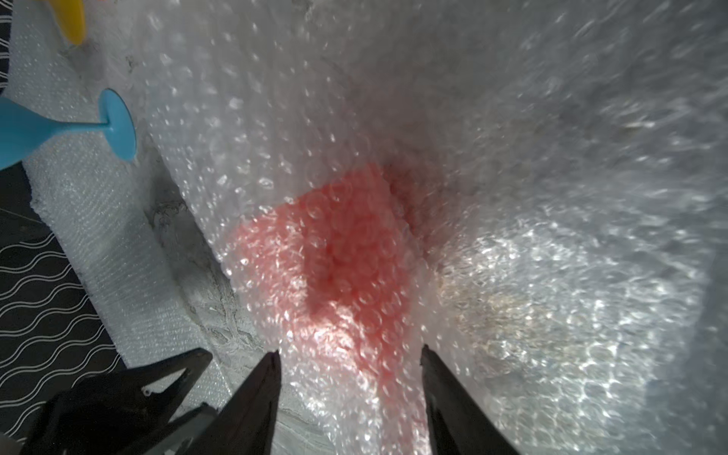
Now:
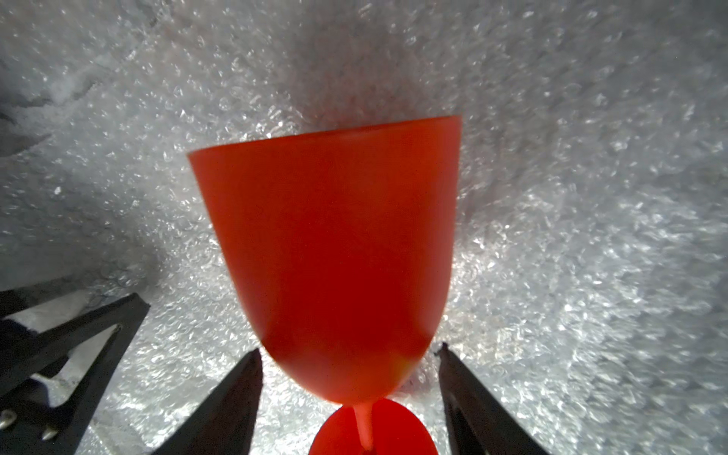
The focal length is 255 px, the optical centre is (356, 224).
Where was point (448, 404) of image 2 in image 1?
on the gripper
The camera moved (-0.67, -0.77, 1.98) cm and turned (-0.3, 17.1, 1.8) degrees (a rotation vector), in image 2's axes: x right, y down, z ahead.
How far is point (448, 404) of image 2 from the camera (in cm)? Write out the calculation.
In image 1: it moves with the camera, so can't triangulate
Estimated depth ≈ 8.7 cm
